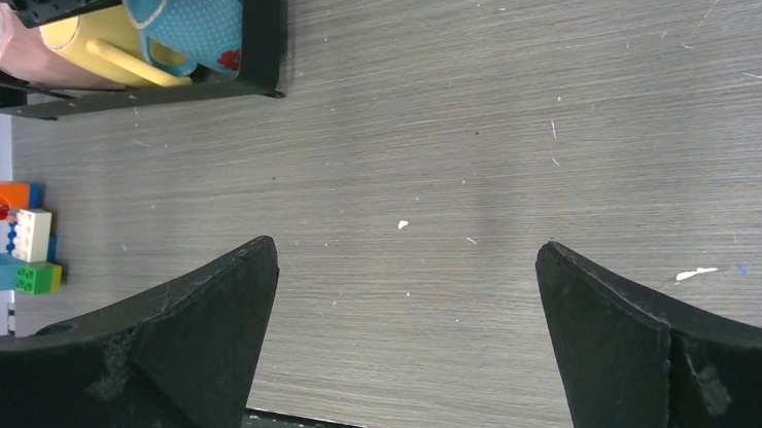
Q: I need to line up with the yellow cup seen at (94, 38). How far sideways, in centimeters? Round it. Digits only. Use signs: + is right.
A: -28
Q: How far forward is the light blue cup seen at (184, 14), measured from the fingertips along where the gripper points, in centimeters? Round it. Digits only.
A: 25
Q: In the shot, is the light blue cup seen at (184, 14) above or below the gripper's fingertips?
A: above
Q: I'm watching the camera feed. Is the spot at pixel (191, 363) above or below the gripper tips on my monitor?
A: below
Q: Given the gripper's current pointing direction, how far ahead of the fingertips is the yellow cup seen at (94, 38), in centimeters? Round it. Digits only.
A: 27
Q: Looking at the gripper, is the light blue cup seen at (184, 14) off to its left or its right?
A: left
